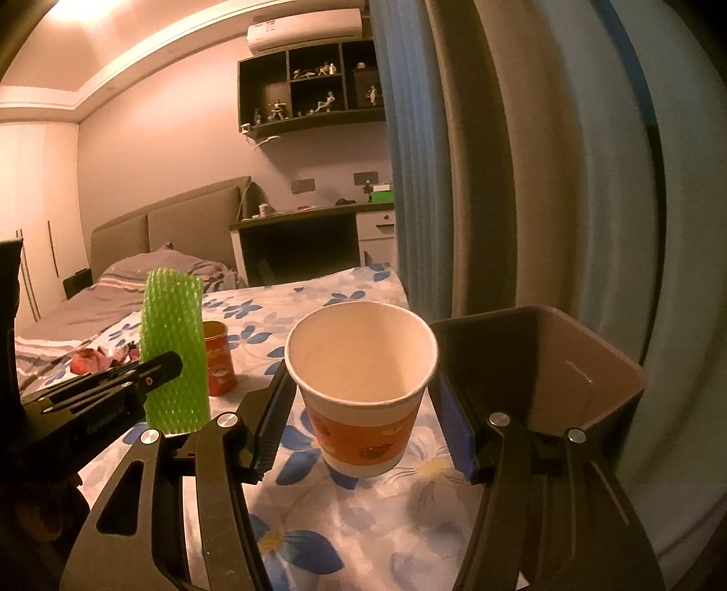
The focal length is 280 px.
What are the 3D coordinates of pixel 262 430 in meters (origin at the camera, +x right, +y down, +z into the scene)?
(-0.030, 0.039, 0.074)

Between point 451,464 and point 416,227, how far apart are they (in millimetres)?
872

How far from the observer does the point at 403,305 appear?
539 millimetres

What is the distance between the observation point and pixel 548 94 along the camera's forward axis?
251mm

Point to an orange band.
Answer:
[365, 438]

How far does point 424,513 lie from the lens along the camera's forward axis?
0.156m

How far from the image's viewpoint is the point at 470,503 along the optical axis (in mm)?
154

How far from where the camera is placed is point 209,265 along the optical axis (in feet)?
5.197

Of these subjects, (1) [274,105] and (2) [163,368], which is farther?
(1) [274,105]

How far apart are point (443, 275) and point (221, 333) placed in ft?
1.629

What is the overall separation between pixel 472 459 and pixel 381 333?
0.084m

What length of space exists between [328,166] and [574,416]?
199.9 cm

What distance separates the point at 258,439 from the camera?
0.070 m

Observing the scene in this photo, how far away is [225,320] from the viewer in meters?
0.540

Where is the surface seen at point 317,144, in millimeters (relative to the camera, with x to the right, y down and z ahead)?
(-317, -1105, 1792)

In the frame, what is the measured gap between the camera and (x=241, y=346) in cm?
43.3

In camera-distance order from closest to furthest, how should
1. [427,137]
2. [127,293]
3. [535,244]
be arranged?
[535,244] → [427,137] → [127,293]

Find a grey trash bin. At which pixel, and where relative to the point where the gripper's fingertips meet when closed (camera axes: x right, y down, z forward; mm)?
(586, 363), offset (301, 52, 151)

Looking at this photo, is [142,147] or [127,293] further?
[142,147]
